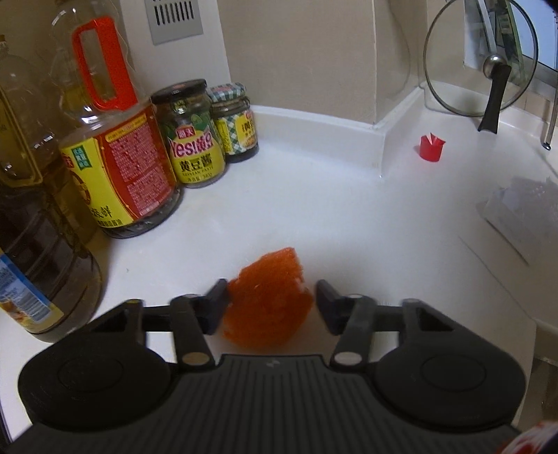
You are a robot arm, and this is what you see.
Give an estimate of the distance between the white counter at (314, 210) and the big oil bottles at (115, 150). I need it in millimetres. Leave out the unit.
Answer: 198
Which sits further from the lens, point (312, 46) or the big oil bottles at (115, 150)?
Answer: point (312, 46)
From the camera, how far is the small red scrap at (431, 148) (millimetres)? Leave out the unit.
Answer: 298
